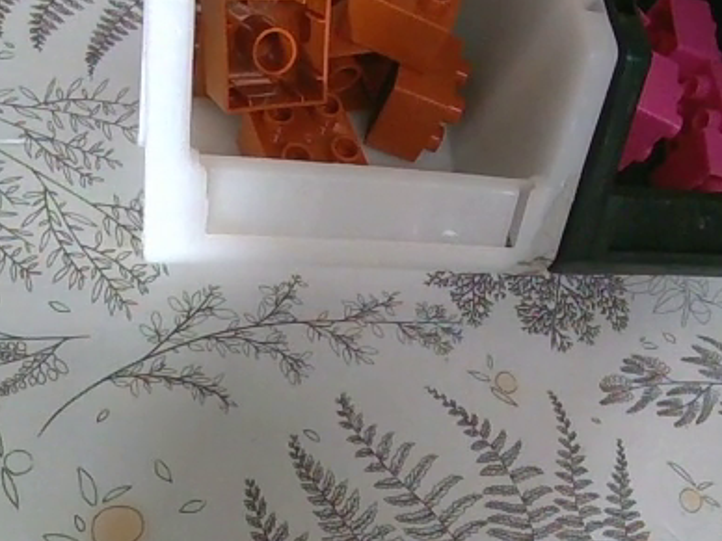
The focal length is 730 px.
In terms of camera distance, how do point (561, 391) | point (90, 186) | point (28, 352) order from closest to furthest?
point (28, 352)
point (90, 186)
point (561, 391)

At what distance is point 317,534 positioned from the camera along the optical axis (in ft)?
0.640

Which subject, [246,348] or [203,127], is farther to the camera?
[203,127]

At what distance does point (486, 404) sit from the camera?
0.752 feet

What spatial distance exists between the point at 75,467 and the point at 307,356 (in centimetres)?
7.2

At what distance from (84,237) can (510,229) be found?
0.125 m

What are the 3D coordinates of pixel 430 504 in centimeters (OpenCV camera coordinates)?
(2.0, 6.9, 20.9)

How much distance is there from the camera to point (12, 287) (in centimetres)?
19.9

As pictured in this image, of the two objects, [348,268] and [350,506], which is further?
[348,268]

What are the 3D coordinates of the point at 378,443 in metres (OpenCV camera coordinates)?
(0.005, 0.051, 0.212)

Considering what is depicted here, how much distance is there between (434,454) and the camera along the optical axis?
0.216 metres

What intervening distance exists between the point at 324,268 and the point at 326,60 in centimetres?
6.3

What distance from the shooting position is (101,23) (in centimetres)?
24.7

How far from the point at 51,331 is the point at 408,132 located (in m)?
0.129

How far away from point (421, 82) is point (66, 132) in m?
0.112

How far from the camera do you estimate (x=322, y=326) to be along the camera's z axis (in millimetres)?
223

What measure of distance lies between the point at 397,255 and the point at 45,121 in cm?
11.7

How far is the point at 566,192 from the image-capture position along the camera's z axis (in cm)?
21.2

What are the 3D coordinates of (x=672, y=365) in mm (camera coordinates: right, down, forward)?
(111, 34, 260)

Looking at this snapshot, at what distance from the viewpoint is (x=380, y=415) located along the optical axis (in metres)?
0.216

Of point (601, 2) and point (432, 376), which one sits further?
point (432, 376)

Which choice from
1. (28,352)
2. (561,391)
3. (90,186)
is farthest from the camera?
(561,391)

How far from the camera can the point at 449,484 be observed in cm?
21.4
